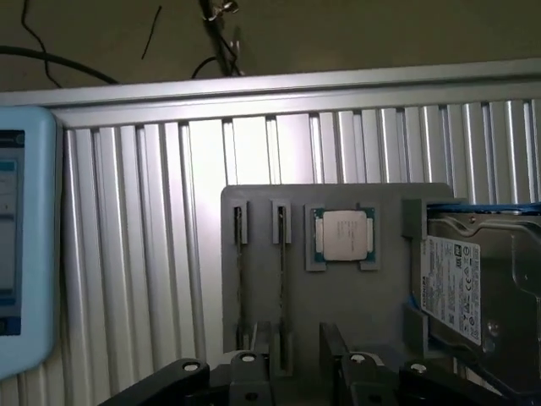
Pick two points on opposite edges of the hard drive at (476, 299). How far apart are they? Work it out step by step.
True size ≈ 10.2 cm
Endpoints: (476, 206), (476, 370)
Apparent size = 370 − 206 = 164 px
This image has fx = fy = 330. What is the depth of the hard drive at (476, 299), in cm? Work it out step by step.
Distance from the camera = focal length × true size ÷ apparent size = 330 × 10.2 ÷ 164 = 20.5 cm
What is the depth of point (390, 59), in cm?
116.1
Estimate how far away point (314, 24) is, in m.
1.165
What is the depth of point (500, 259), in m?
0.183
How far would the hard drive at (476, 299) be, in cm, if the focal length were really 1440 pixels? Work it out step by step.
Distance from the camera = focal length × true size ÷ apparent size = 1440 × 10.2 ÷ 164 = 89.6 cm
